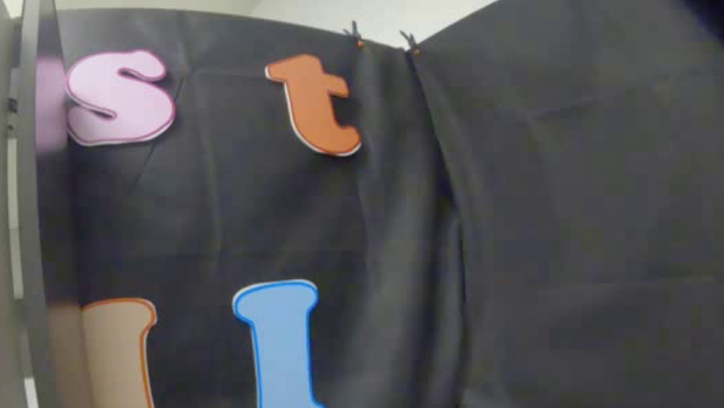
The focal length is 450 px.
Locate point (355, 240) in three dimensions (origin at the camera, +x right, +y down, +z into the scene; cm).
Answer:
(-1.4, 7.8, 84.8)

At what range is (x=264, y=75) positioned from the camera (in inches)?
34.57

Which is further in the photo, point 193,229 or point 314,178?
point 314,178

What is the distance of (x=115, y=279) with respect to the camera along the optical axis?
1.854 feet

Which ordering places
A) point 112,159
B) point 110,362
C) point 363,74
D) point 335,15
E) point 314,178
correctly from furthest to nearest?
point 335,15
point 363,74
point 314,178
point 112,159
point 110,362

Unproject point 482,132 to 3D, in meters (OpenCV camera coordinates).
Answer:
(0.290, -0.198, 0.997)

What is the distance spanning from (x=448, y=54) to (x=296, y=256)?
0.755 m

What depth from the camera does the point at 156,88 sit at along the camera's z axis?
72.4cm

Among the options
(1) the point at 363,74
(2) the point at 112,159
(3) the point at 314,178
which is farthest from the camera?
(1) the point at 363,74

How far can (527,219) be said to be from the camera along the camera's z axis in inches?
34.71

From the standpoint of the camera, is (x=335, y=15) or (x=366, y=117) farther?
(x=335, y=15)

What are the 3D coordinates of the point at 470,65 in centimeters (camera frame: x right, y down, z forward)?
(30.1, -39.8, 104.3)

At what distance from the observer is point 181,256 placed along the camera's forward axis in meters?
0.640

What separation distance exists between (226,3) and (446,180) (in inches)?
77.77

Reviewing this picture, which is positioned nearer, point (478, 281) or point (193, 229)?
point (193, 229)

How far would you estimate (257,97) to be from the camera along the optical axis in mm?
842

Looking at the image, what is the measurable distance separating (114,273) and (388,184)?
584 millimetres

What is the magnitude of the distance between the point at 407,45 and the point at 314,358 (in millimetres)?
998

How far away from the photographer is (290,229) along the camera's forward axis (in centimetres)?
77.2

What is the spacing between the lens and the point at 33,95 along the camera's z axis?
26.5 cm

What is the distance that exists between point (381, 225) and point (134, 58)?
0.596 metres

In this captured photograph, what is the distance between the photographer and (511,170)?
36.60 inches

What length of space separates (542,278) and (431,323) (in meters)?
0.261
